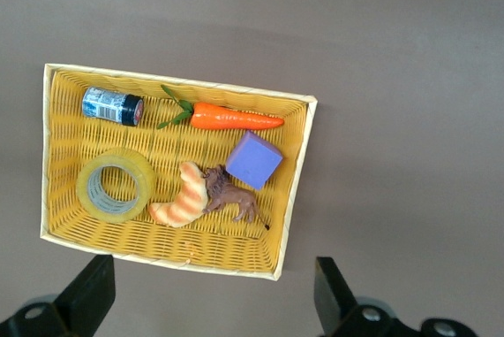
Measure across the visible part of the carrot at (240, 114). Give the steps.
Physical size ≈ 15.5 cm
Edges: (183, 109), (282, 119)
Apparent size = sqrt((282 - 183)^2 + (119 - 109)^2) = 100 px
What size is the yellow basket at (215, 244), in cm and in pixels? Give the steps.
Physical size ≈ 38.3 cm
Edges: (43, 155), (296, 189)
Apparent size = sqrt((296 - 43)^2 + (189 - 155)^2) = 255 px
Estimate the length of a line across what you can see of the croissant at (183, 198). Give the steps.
Physical size ≈ 10.6 cm
Edges: (164, 224), (202, 174)
Apparent size = sqrt((202 - 164)^2 + (224 - 174)^2) = 63 px
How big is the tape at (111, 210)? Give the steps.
Physical size ≈ 12.1 cm
Edges: (83, 206), (150, 166)
Apparent size = sqrt((150 - 83)^2 + (206 - 166)^2) = 78 px
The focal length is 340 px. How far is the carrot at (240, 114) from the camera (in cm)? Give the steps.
Depth = focal length * physical size / apparent size = 340 * 15.5 / 100 = 52.7 cm
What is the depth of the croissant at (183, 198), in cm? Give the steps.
Depth = focal length * physical size / apparent size = 340 * 10.6 / 63 = 57.2 cm
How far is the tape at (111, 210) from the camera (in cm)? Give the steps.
Depth = focal length * physical size / apparent size = 340 * 12.1 / 78 = 52.7 cm
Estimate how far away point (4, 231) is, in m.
0.602
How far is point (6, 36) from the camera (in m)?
0.539
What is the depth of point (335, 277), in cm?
12.7
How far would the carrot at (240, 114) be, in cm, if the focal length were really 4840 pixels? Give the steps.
Depth = focal length * physical size / apparent size = 4840 * 15.5 / 100 = 750.2 cm
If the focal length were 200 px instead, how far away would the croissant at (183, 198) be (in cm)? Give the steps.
Depth = focal length * physical size / apparent size = 200 * 10.6 / 63 = 33.7 cm
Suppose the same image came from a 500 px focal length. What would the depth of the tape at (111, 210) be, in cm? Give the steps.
Depth = focal length * physical size / apparent size = 500 * 12.1 / 78 = 77.6 cm
